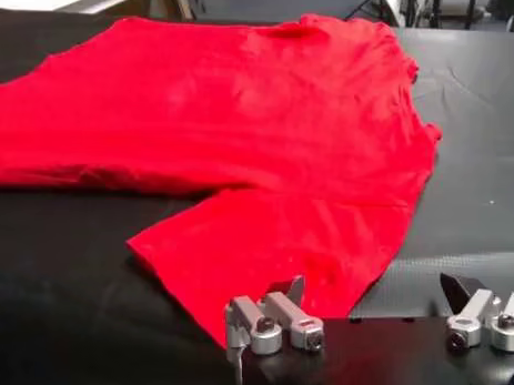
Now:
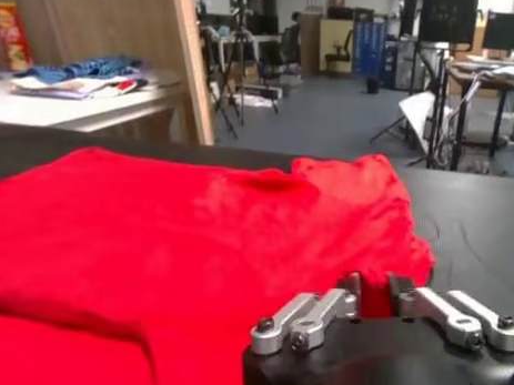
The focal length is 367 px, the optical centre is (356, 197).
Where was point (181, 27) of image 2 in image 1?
out of view
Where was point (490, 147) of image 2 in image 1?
[465, 20]
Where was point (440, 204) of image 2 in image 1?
[432, 52]
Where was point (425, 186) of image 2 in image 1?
[419, 40]
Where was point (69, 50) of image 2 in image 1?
out of view
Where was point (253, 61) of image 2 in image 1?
out of view
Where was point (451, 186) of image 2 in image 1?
[439, 39]
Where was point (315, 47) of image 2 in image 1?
out of view
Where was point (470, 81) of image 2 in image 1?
out of view
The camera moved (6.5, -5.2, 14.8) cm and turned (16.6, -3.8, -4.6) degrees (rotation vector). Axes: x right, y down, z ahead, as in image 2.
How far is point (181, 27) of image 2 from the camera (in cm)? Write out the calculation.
Match in image 1: out of view, so can't triangulate
Depth ≈ 93.5 cm
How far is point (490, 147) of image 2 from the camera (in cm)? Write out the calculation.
Match in image 1: (465, 20)
Lens distortion: small
Without the rotation = (465, 20) rotated by (-16.6, 3.8, 4.6) degrees = (490, 145)
Parallax in y = 145 − 147 = -2 px, too small to triangulate
Depth ≈ 318.1 cm
